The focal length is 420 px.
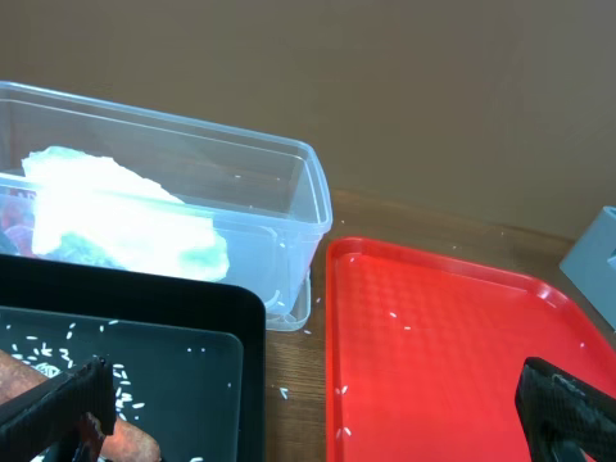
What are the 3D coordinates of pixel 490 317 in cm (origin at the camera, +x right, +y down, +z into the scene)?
(19.1, 9.0, 42.8)

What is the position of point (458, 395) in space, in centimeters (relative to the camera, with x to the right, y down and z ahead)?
(12.0, 13.1, 32.7)

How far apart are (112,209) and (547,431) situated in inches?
10.63

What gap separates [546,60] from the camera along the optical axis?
1.754ft

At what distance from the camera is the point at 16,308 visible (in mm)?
302

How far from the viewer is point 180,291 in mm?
314

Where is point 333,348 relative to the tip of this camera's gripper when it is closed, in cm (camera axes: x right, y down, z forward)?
(1.9, 6.1, 24.3)

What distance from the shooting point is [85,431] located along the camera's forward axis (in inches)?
3.34

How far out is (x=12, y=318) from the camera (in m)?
0.293

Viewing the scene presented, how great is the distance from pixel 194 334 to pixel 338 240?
0.199 m

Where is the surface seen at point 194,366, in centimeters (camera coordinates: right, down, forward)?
(-8.0, 9.6, 29.5)

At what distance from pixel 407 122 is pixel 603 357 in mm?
363

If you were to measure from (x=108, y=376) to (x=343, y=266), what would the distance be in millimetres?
363

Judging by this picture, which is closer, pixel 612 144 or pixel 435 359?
pixel 435 359

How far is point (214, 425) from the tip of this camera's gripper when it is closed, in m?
0.197

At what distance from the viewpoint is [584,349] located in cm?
42.0

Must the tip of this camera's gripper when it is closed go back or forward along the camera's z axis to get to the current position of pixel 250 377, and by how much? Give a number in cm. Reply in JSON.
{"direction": "forward", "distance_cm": 18.3}

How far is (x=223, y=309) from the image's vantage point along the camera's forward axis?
0.322 metres

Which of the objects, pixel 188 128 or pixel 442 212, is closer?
pixel 188 128

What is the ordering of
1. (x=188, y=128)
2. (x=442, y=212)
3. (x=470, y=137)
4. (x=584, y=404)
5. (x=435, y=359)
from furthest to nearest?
(x=442, y=212) > (x=470, y=137) > (x=188, y=128) > (x=435, y=359) > (x=584, y=404)

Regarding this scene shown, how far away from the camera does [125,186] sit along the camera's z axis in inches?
14.17

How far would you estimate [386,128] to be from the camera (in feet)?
1.909

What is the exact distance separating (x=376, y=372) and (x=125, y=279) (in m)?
0.205

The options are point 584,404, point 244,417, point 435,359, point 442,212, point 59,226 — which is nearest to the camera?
point 584,404

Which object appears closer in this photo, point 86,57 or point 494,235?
point 86,57

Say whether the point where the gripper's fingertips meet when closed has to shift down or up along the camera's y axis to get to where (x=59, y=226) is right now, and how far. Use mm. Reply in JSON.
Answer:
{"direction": "up", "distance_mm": 37}

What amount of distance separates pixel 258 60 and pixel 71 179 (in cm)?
28.7
